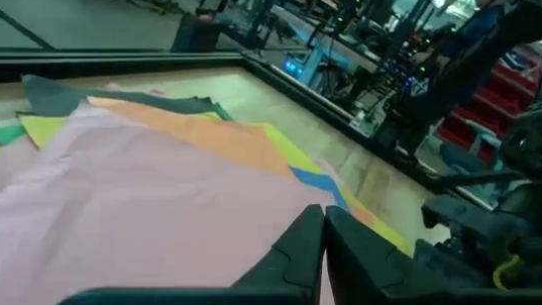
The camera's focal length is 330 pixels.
- So how far away from us is the point at 37,192 in this picture? I need it in mm. No need to be exact.
= 257
- Which one is farther, camera-wise: the pink sheet located at 146,191 or the point at 50,216?
= pink sheet located at 146,191
- Which has the lower depth value, the point at 245,18 or the point at 184,38?
= point at 184,38
- How far off is the pink sheet located at 146,191 from the point at 171,129? I need it in mm. No need to be exact.
= 122
- The point at 518,273: less than 200 mm from camera?
= no
- In this picture, how far from the camera is the point at 171,129? I need it in mm. No need to be exact.
= 406
- Camera distance of the point at 73,131? I need it in mm. No need to be exact.
= 329
- Let me check the distance from the point at 50,216 to the point at 73,131. I need it in mm. No need to be exact.
= 112
